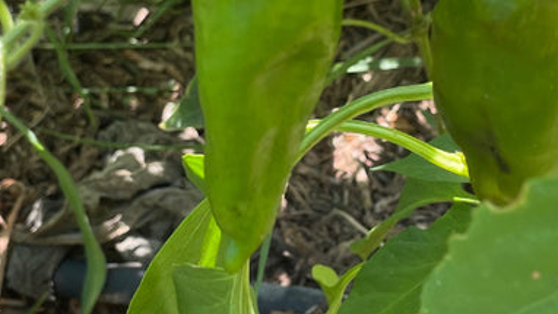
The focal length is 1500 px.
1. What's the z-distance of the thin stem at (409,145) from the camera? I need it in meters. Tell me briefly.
Somewhere near 0.404 meters.
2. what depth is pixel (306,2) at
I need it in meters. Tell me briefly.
Pixel (306,2) sits about 0.293 meters away.
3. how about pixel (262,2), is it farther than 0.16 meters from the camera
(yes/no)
Yes.
